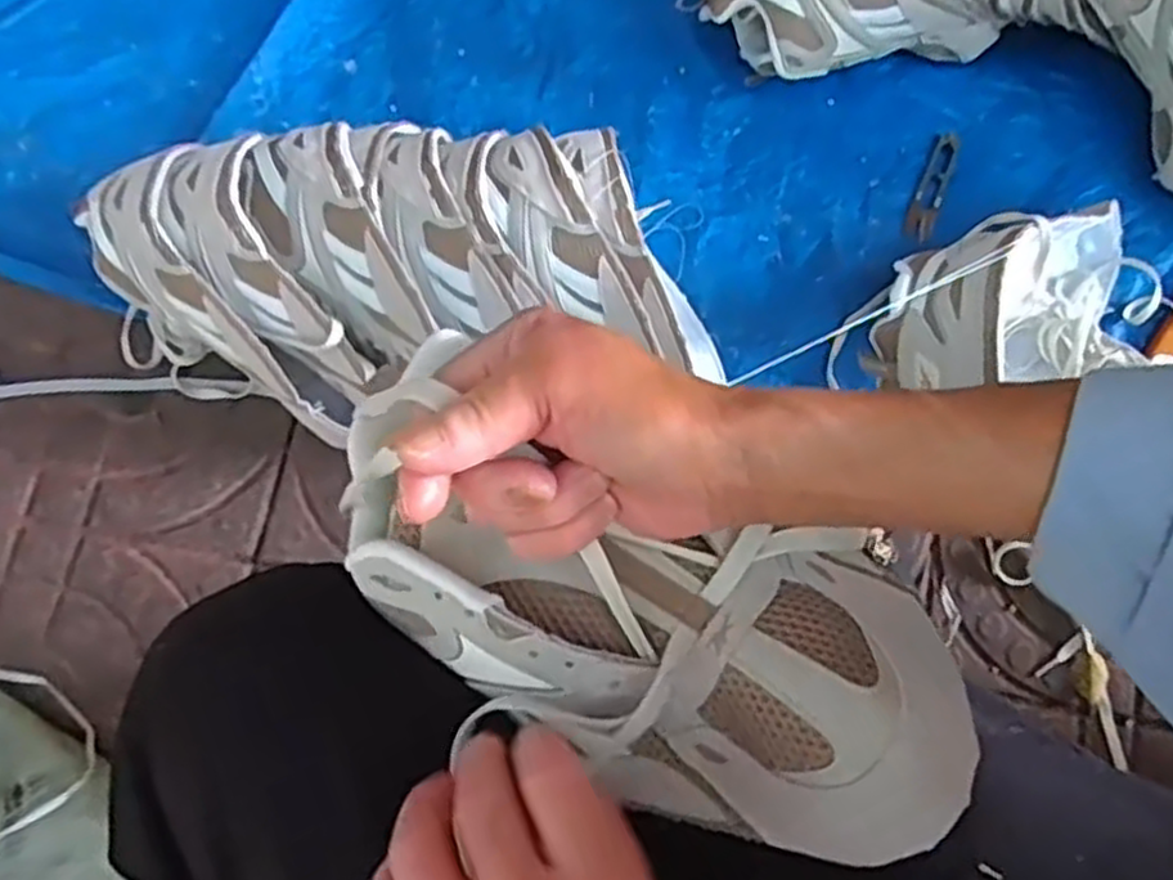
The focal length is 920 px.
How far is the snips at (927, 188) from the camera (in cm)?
77.5
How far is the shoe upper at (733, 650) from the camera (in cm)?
31.4
